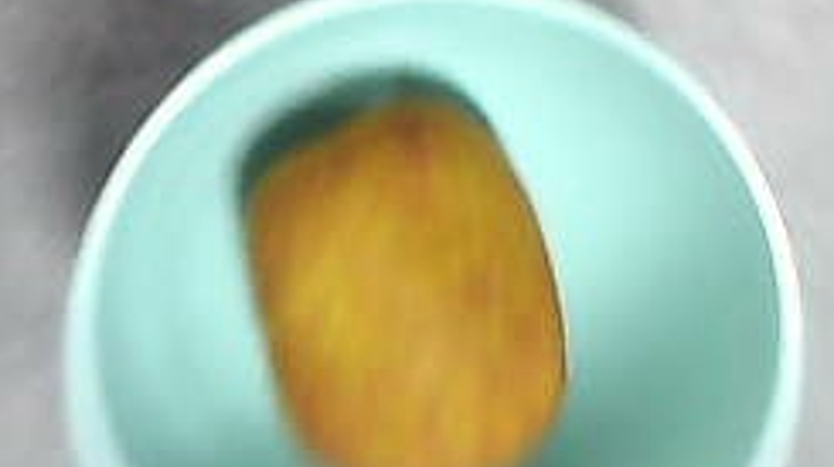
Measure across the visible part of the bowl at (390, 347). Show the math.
Physical span ~ 12.5 cm
Opposite edges: (66, 347), (801, 347)
Span in the image = 801 - 66 = 735 px
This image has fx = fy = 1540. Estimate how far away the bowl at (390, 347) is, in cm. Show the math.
Depth = focal length * physical span / span in the image = 1540 * 12.5 / 735 = 26.2 cm
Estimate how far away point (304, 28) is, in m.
0.256
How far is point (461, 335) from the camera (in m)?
0.271
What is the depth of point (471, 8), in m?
0.262
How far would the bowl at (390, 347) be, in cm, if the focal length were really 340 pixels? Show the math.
Depth = focal length * physical span / span in the image = 340 * 12.5 / 735 = 5.8 cm
